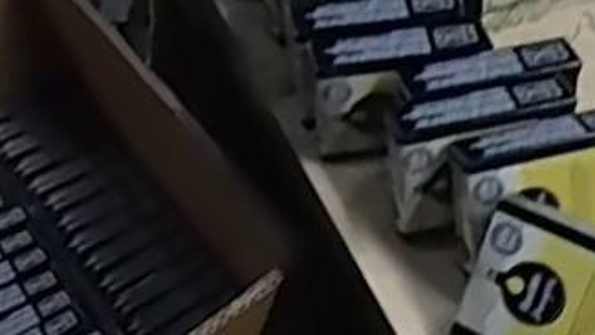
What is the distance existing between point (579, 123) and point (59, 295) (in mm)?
356

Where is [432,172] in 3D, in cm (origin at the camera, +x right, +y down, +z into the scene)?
(5.2, 0.2, 38.9)

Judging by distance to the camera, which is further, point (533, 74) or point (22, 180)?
point (22, 180)

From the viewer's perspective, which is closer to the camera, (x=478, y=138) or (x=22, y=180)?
(x=478, y=138)

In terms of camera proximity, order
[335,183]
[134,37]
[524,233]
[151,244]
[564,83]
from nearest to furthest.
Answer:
[524,233] → [564,83] → [335,183] → [151,244] → [134,37]

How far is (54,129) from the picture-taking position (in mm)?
697

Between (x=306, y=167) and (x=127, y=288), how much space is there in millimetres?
211

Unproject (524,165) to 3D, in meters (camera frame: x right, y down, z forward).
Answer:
(0.083, -0.001, 0.370)

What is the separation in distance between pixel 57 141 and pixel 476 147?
39.0cm

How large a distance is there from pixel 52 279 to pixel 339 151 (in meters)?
0.26

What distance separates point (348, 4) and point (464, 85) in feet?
0.21

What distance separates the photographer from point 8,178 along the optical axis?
0.68m

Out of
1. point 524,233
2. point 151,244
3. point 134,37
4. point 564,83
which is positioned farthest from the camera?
point 134,37

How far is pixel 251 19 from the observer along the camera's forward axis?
50.7 centimetres

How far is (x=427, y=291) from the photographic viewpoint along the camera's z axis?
15.97 inches

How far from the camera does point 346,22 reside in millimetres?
422

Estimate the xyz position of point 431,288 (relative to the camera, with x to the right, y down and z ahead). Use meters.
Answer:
(0.054, 0.049, 0.408)

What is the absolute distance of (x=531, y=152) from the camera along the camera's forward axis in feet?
1.22

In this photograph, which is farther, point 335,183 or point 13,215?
point 13,215

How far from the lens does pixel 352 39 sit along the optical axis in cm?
41.6

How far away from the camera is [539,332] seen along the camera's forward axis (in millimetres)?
354

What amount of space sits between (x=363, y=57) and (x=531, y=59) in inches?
2.64

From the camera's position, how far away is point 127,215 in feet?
2.12
